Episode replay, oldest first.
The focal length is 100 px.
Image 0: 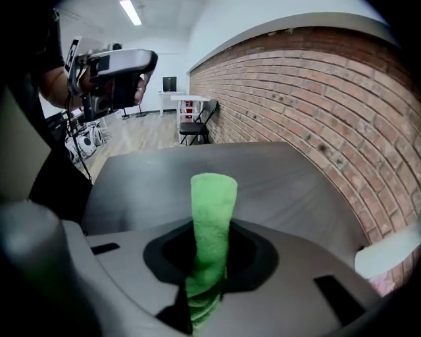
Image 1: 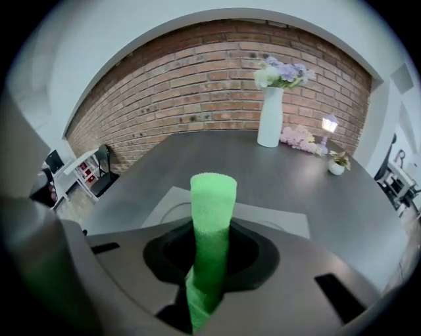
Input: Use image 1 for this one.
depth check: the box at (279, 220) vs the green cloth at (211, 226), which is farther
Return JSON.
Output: {"estimate": "box"}
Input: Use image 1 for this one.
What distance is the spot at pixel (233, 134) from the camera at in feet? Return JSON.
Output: {"estimate_ft": 2}
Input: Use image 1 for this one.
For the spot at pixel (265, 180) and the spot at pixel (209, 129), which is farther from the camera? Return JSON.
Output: {"estimate": "spot at pixel (209, 129)"}
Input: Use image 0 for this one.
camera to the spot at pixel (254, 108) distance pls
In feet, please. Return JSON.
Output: {"estimate_ft": 2}
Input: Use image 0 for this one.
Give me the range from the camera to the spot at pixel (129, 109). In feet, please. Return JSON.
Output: {"estimate_ft": 9}
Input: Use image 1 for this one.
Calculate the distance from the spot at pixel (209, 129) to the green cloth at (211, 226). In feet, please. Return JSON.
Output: {"estimate_ft": 2}
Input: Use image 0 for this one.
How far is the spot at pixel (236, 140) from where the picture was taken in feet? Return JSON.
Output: {"estimate_ft": 3}
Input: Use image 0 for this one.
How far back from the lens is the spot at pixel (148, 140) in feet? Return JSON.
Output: {"estimate_ft": 6}
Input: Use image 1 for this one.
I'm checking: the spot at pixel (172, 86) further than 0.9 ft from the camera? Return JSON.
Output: {"estimate": true}
